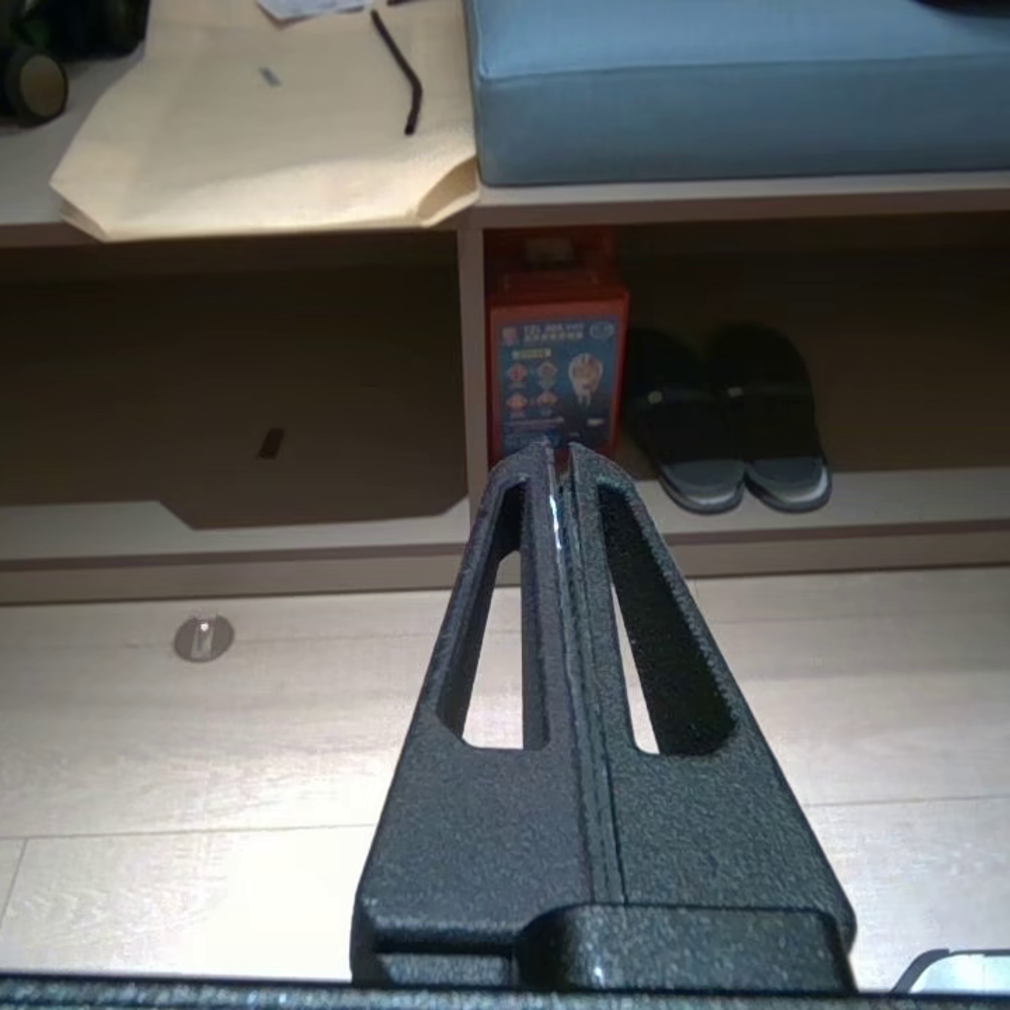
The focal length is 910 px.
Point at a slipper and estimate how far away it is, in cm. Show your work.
Pixel: (676, 422)
Edge pixels: (636, 439), (718, 402)
Size in the image = sqrt((718 - 636)^2 + (439 - 402)^2) = 90 px
Physical size ≈ 9.9 cm
Distance from the camera = focal length * physical size / size in the image = 910 * 9.9 / 90 = 100.1 cm
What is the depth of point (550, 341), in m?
0.86
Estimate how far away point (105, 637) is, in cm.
91.2
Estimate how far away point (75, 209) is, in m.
0.61
